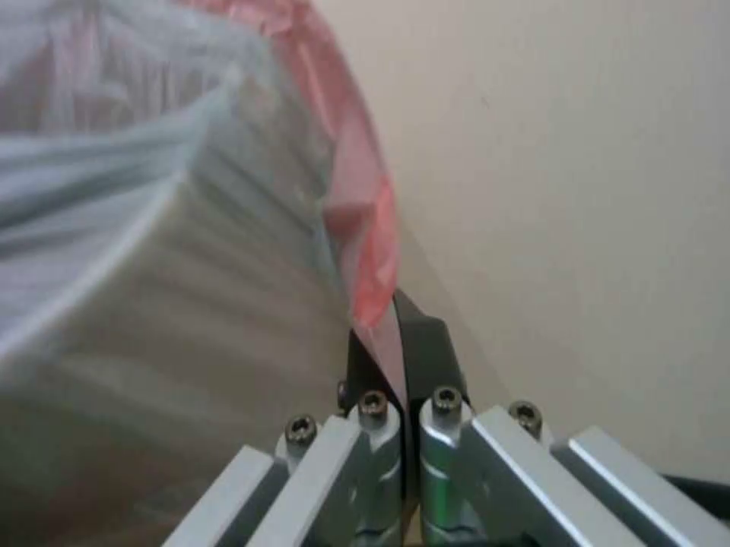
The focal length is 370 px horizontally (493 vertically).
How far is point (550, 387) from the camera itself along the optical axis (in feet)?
2.171

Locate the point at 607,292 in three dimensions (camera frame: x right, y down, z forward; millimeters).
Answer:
(389, 21, 589)

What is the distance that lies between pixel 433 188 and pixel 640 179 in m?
0.302

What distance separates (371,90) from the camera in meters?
0.626

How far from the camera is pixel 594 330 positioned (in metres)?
0.611

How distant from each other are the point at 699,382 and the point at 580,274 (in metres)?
0.223

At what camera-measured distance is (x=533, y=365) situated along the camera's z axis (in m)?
0.661

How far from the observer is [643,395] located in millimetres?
612

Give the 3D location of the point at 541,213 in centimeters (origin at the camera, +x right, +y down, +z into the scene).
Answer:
(28.2, -7.3, 59.1)

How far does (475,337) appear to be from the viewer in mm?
684

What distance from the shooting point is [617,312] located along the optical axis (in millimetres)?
591

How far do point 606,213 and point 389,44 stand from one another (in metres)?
0.391

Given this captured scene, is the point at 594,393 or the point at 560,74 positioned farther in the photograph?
the point at 594,393

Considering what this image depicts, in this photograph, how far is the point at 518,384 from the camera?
680mm

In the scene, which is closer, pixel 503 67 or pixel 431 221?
pixel 503 67

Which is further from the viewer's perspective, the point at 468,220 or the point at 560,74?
the point at 468,220

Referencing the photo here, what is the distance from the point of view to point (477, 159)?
1.971ft

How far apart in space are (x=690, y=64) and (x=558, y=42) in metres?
0.163

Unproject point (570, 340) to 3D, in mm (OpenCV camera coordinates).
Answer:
(352, 85, 628)

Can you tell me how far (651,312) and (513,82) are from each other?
0.348 m

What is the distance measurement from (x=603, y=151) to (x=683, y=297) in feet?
0.693
